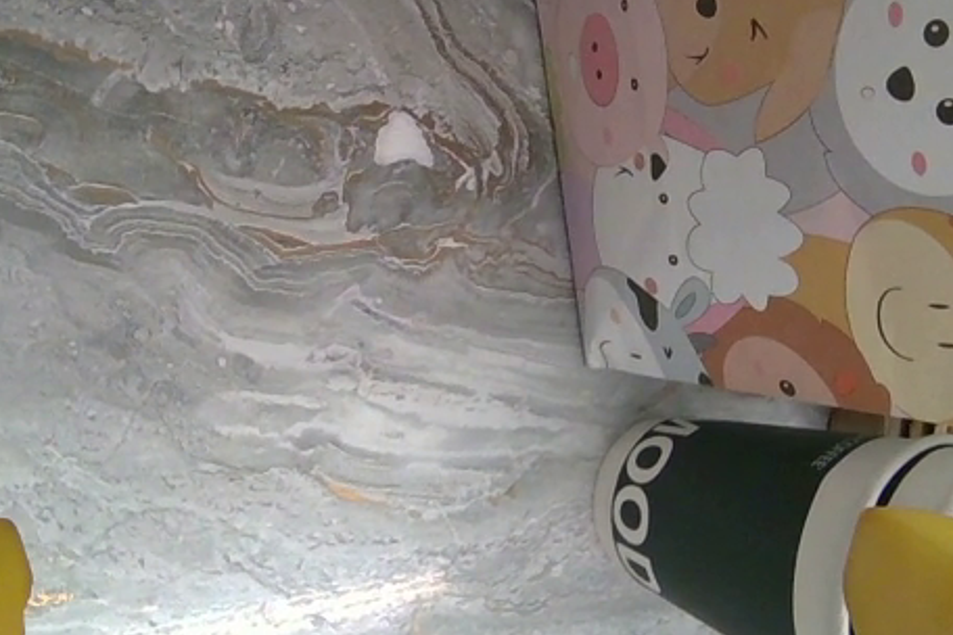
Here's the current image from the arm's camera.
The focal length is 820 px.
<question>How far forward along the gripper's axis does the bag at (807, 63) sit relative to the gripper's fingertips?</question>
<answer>5.0 inches in the pointing direction.</answer>
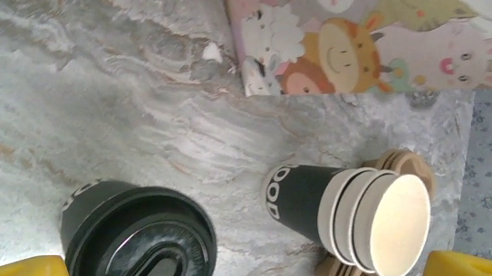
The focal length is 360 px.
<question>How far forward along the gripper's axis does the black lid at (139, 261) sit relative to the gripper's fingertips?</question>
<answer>2.7 inches in the pointing direction.</answer>
